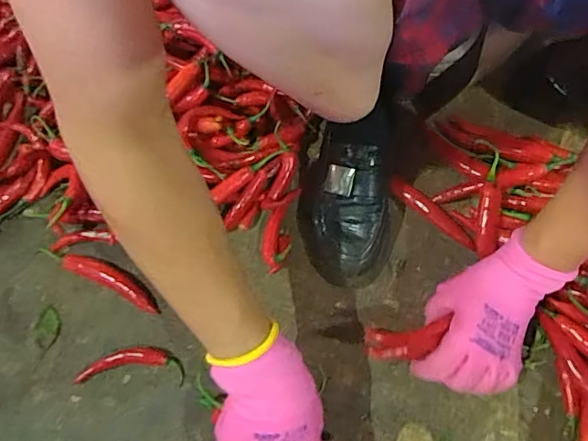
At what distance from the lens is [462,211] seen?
1.895ft

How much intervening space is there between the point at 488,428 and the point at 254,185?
0.35 m

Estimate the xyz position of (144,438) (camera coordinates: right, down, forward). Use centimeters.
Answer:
(-14.4, 21.3, 51.9)

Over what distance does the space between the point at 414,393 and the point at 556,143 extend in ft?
1.13

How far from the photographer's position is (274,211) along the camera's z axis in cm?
58.8

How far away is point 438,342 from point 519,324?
0.07 meters

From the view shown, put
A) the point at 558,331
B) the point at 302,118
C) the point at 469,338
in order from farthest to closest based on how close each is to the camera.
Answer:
the point at 302,118
the point at 558,331
the point at 469,338

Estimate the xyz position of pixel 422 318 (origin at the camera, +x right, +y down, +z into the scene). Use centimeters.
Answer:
(13.5, 10.2, 53.4)

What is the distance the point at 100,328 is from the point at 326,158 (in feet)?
1.01

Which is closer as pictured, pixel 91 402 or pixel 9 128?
pixel 91 402

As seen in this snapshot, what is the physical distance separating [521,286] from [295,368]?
0.21 m

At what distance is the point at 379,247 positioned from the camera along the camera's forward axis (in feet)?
1.86

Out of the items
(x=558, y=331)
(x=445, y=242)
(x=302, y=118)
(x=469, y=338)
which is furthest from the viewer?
(x=302, y=118)

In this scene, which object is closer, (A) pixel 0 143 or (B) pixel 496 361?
(B) pixel 496 361

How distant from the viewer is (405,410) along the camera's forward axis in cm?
50.0

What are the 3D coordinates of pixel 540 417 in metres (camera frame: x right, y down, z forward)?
(0.236, 0.189, 0.481)

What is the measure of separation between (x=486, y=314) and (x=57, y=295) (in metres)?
0.46

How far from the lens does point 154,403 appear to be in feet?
1.74

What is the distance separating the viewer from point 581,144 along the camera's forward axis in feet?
1.96

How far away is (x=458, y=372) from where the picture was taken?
44.7 cm

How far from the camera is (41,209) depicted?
635mm

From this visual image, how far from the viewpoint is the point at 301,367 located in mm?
421

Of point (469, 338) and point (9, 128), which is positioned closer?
point (469, 338)
